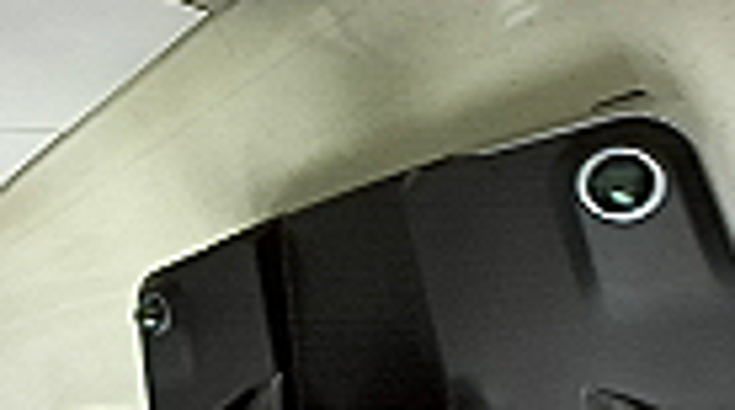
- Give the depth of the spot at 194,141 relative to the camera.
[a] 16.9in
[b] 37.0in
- [b]
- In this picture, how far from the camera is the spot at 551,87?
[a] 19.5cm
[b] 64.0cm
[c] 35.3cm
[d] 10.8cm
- [b]
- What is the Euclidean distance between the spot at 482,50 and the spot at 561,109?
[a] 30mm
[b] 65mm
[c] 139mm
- [c]
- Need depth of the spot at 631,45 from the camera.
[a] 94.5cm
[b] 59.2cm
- [b]
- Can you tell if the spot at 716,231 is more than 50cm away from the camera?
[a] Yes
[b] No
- [b]
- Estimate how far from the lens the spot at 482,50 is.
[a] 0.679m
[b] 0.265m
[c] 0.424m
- [a]
